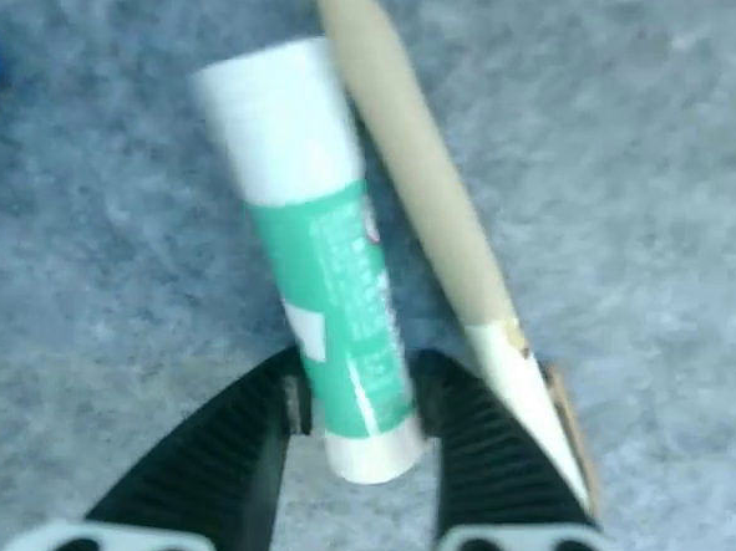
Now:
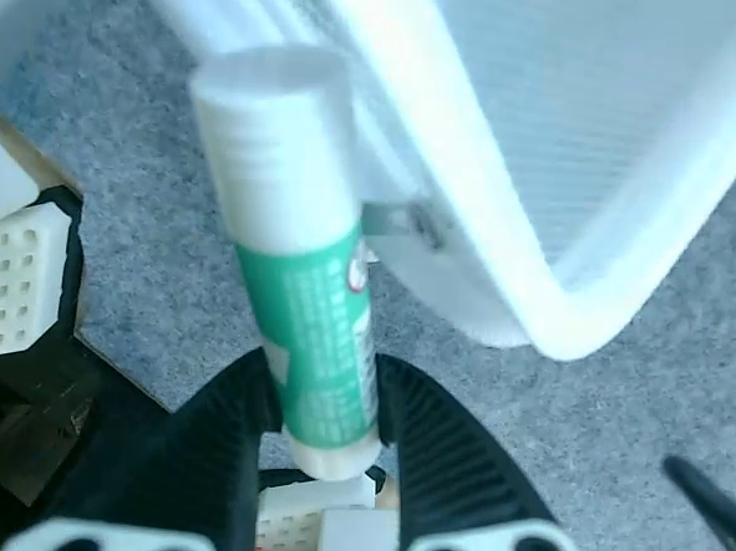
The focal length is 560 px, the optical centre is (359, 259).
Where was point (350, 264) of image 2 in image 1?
moved
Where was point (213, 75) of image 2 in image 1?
moved
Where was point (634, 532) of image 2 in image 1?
out of view
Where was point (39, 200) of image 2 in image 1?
out of view
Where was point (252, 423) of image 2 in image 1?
on the gripper
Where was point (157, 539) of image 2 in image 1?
on the gripper
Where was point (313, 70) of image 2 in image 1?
moved
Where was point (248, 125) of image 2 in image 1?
moved
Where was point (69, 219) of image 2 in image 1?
out of view
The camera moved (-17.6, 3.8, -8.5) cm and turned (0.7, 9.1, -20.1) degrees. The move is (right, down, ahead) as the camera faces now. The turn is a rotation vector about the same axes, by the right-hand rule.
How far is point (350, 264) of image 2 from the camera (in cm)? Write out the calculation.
Match in image 1: it moved, so can't triangulate
Depth by eye ≈ 9.4 cm
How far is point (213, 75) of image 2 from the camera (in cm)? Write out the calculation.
Match in image 1: it moved, so can't triangulate
Depth by eye ≈ 8.2 cm
